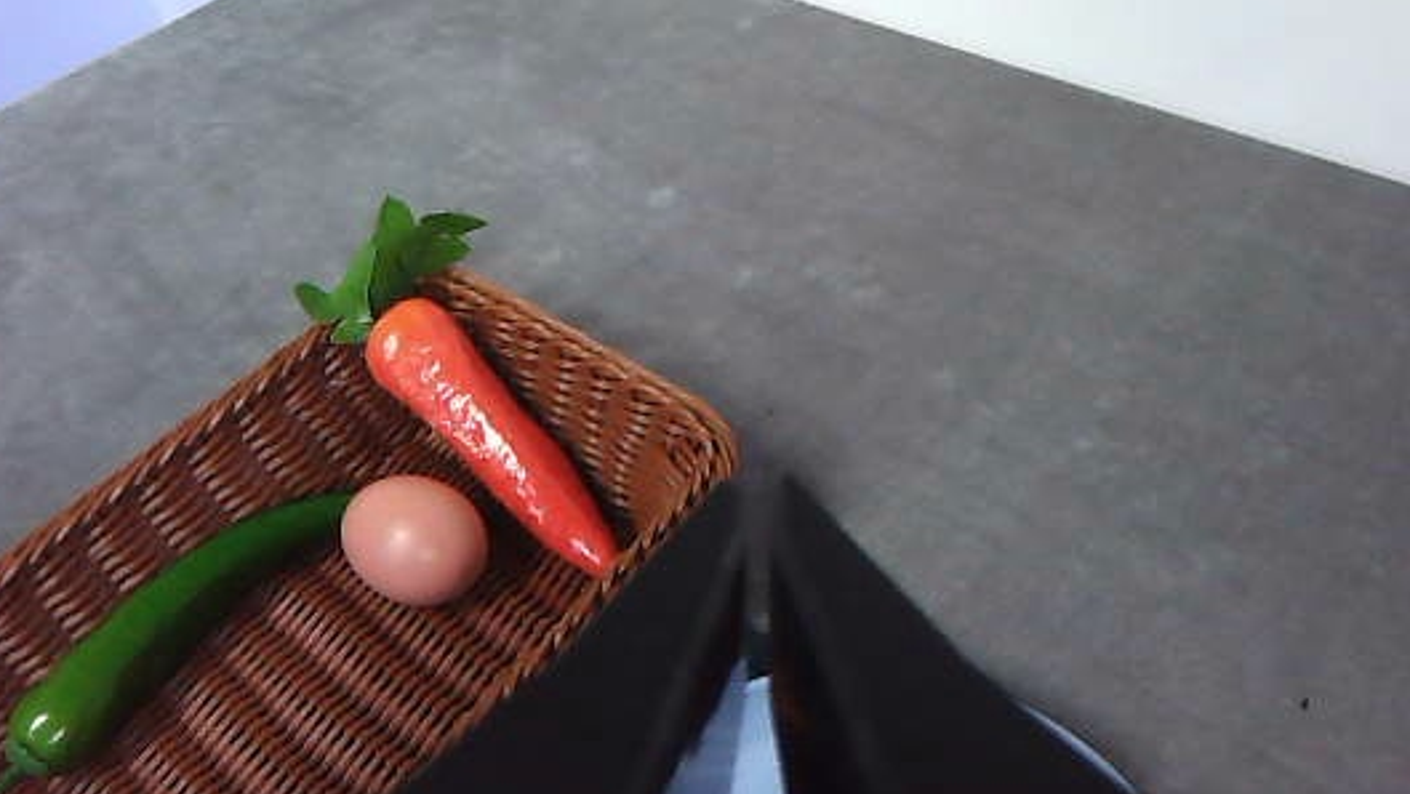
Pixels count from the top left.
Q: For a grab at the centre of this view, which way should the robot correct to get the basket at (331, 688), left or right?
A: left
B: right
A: A: left
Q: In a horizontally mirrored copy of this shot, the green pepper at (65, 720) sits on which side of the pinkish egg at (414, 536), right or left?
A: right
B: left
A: A: right
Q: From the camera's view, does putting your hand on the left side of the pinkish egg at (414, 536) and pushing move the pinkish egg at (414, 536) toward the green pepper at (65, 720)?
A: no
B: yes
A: A: no
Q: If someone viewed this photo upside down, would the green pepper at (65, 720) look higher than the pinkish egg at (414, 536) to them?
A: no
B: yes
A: B: yes
